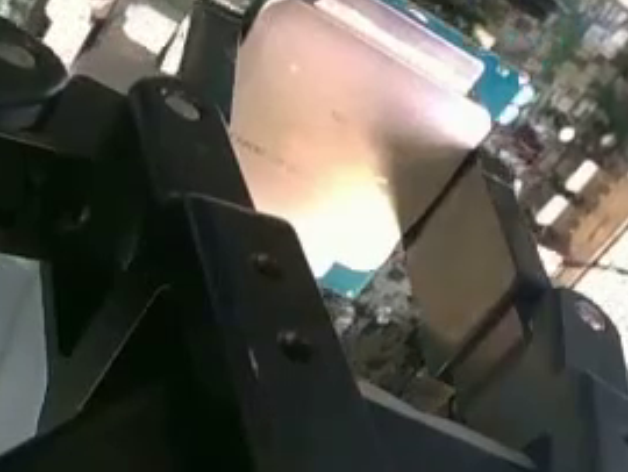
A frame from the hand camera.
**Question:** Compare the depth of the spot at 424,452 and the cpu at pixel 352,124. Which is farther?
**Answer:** the cpu at pixel 352,124

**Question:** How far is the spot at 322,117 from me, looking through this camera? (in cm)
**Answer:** 14 centimetres

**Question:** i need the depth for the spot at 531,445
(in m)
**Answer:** 0.10 metres

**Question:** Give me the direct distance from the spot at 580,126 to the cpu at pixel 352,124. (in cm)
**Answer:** 23 centimetres

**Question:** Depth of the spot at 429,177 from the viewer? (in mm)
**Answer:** 150 millimetres

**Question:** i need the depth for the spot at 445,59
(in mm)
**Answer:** 139 millimetres

